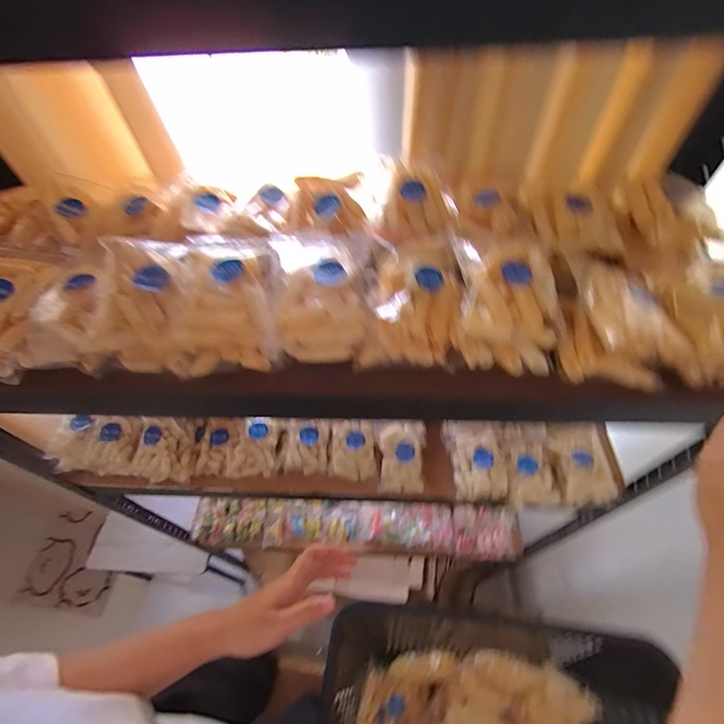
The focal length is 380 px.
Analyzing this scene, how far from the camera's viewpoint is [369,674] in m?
0.666

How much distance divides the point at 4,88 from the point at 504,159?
22.16 inches

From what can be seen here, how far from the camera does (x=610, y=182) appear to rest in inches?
20.47

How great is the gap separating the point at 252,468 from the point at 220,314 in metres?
0.362

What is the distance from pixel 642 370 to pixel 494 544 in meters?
0.915

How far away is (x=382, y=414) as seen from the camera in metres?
0.394

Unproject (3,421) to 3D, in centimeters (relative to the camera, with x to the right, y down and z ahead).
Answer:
(-51.6, 8.5, 55.0)

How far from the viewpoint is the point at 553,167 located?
0.503m

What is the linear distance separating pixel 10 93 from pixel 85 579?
2075mm

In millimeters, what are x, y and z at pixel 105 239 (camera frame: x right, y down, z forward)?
(-256, -122, 381)

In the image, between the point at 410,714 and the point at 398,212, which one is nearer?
the point at 398,212

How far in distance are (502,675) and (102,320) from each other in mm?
786

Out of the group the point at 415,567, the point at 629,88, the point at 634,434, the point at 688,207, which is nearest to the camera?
the point at 688,207

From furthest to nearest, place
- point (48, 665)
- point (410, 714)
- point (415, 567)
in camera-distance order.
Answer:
point (415, 567)
point (410, 714)
point (48, 665)

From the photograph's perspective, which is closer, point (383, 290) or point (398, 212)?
point (383, 290)

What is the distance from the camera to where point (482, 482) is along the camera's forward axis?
1.855ft

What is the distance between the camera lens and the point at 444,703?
65.2 cm

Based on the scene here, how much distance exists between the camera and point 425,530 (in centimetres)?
107.2

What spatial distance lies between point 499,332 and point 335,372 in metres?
0.152

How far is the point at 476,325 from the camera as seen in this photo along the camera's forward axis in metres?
0.336

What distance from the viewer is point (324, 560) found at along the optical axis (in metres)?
0.424

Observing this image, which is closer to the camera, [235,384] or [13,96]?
[235,384]

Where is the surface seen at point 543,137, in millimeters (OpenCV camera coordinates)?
(231, -285, 485)
